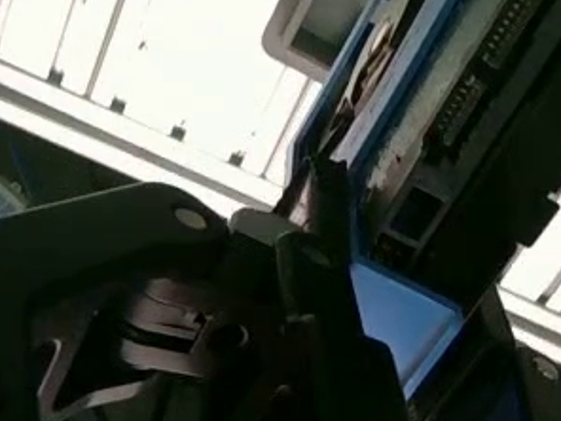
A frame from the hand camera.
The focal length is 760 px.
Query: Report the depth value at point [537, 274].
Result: Point [537, 274] sits about 51.6 centimetres away.
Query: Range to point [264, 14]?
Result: Its depth is about 45.8 centimetres.
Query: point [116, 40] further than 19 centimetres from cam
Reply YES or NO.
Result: YES
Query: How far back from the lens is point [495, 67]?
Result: Estimated at 10.9 centimetres.
